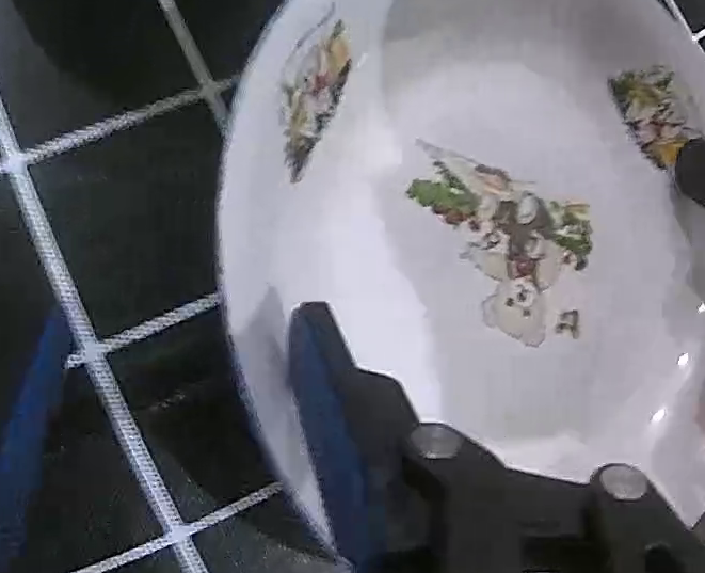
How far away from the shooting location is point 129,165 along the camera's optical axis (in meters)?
0.142

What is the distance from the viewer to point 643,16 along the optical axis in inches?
6.43

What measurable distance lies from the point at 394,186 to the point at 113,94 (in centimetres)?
7.2

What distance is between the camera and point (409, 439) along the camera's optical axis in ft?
0.287

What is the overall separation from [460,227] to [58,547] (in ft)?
0.401

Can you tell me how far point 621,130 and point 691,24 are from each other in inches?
4.29

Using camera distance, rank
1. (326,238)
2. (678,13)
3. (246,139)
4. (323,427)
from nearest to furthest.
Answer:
1. (323,427)
2. (246,139)
3. (326,238)
4. (678,13)

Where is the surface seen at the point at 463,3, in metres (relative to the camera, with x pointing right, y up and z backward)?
(0.032, 0.070, -0.157)

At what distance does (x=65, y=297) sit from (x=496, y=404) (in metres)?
0.109

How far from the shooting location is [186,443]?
0.462 feet

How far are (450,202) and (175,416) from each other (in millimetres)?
85

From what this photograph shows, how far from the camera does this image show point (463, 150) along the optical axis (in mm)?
170

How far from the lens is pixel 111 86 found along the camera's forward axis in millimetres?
142

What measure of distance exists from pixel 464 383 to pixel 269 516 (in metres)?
0.057

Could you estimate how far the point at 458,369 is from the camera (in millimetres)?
163

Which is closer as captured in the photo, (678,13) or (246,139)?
(246,139)

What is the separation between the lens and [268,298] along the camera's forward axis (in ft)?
0.405

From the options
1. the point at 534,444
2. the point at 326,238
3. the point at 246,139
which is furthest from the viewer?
the point at 534,444

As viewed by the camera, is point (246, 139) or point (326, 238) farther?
point (326, 238)

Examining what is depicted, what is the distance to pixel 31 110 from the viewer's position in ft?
0.438

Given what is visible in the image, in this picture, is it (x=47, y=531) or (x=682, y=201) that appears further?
(x=682, y=201)

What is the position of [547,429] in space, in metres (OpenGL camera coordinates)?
(0.055, -0.040, -0.172)

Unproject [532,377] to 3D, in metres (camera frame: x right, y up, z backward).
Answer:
(0.049, -0.026, -0.172)
